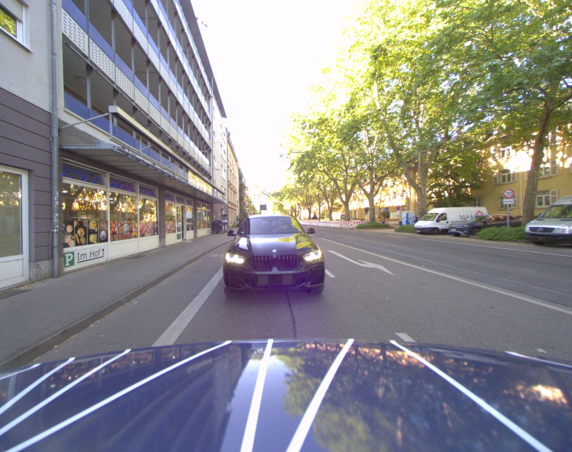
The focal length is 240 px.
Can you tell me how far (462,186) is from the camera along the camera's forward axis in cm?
3114

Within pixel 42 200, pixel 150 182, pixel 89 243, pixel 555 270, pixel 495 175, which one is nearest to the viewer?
pixel 42 200

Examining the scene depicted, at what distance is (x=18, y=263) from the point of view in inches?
181

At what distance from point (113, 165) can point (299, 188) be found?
2413 inches

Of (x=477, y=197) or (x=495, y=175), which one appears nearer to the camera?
(x=495, y=175)

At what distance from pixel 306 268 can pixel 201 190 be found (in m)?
12.2

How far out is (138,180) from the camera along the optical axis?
30.3 ft

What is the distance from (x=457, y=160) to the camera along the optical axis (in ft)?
102

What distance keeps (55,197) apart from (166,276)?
10.7ft

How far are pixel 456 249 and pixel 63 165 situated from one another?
15610 mm

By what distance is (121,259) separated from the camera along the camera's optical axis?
832 centimetres

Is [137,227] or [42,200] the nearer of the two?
[42,200]

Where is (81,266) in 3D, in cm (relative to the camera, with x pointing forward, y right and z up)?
(638, -581, -115)

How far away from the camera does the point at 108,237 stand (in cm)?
757

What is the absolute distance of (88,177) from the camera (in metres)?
7.41

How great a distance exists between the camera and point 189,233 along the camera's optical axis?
648 inches

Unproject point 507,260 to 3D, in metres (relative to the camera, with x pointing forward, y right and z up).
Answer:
(9.10, 7.88, -1.23)

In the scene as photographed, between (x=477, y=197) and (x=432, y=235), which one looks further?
(x=477, y=197)

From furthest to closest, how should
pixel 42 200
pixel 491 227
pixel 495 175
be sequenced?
pixel 495 175 → pixel 491 227 → pixel 42 200

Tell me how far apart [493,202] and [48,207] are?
3945 cm

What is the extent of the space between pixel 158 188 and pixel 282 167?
68444 millimetres

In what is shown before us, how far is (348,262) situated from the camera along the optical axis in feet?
29.2

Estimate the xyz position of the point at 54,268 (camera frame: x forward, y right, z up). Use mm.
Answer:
(5233, -5451, -1003)
